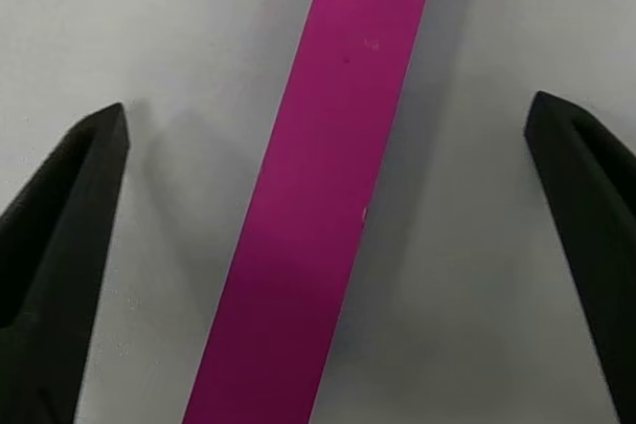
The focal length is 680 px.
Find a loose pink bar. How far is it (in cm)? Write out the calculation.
Location: (322, 160)
Endpoints: (266, 153), (375, 184)
Size in the image = sqrt((375 - 266)^2 + (184 - 153)^2) = 113 px
Real size ≈ 2.0 cm
Distance = focal length * real size / size in the image = 680 * 2.0 / 113 = 12.0 cm
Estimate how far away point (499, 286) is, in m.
0.123
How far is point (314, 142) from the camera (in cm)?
12.0
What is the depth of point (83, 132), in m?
0.116
